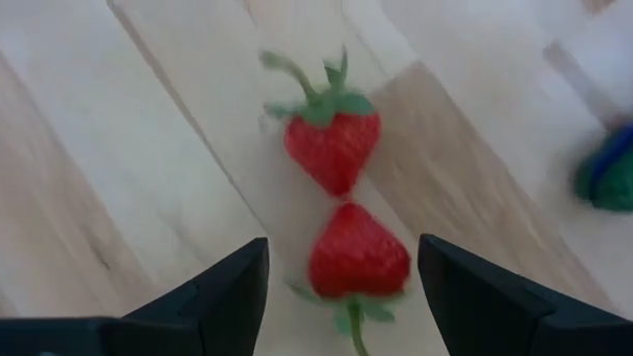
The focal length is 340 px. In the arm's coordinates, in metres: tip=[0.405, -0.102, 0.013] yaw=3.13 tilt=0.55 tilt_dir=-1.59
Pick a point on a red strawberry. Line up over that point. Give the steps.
Red strawberry: pixel (360, 260)
Spot straight below the gripper: (342, 251)
Error right in the image ~ 0.003 m
Error up in the image ~ -0.003 m
Image right, in the arm's axes = (cos(yaw), sin(yaw)) = (cos(3.13), sin(3.13)) = (-1.000, 0.012)
Image up, in the arm's axes = (-sin(yaw), cos(yaw)) = (-0.012, -1.000)
Move = error right * image right + error up * image up = 0.003 * (-1.000, 0.012) + (-0.003) * (-0.012, -1.000) = (-0.003, 0.003) m
New position = tip + move = (0.405, -0.102) + (-0.003, 0.003) = (0.402, -0.099) m
Distance to move = sqrt((-0.003)**2 + 0.003**2) = 0.004 m
Lined up to begin with (within 0.02 m)? 0.004 < 0.02, so yes
